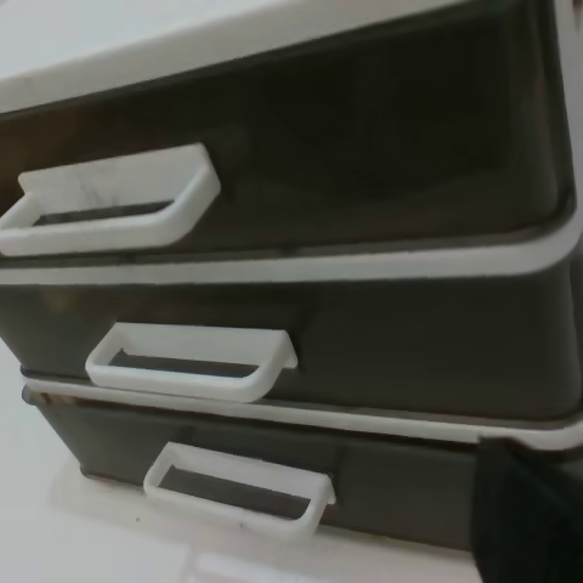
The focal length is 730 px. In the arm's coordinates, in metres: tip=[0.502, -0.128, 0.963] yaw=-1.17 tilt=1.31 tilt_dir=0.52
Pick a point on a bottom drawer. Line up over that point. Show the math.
Bottom drawer: at (413, 480)
Where the gripper would land: below the picture
Error right in the picture ≈ 0.016 m
Error up in the picture ≈ 0.135 m
Picture right, in the arm's axes = (cos(yaw), sin(yaw)) = (cos(-1.17), sin(-1.17)) = (0.390, -0.921)
Picture up, in the arm's axes = (-sin(yaw), cos(yaw)) = (0.921, 0.390)
Move = error right × picture right + error up × picture up = 0.016 × (0.390, -0.921) + 0.135 × (0.921, 0.390) = (0.131, 0.038) m
New position = tip + move = (0.502, -0.128) + (0.131, 0.038) = (0.633, -0.090) m
Length of the move = √(0.131² + 0.038²) = 0.136 m
Lined up to begin with (within 0.02 m)? 0.136 ≥ 0.02, so no
